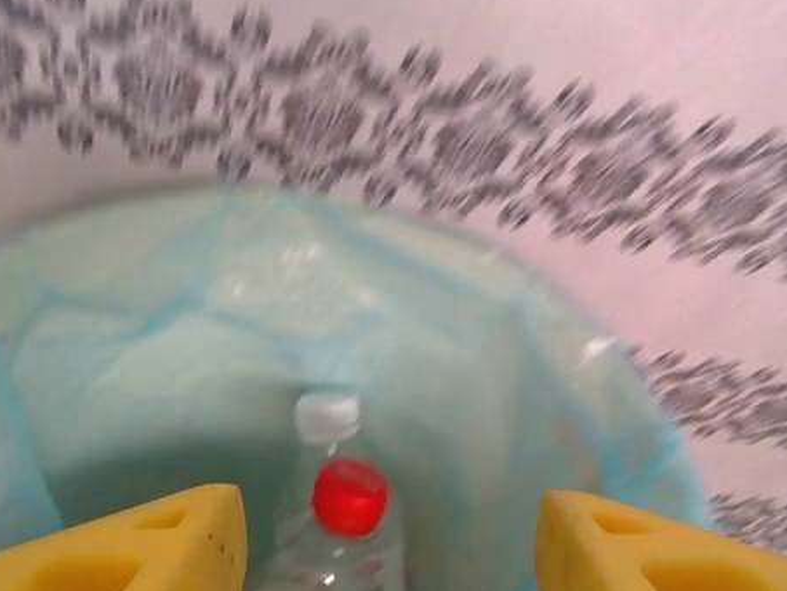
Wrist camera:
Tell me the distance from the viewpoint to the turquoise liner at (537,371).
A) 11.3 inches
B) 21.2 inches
A
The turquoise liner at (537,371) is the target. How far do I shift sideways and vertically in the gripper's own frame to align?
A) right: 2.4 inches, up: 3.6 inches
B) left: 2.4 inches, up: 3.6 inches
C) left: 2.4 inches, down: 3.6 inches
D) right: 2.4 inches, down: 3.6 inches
D
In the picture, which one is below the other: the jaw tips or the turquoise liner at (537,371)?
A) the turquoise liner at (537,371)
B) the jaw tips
B
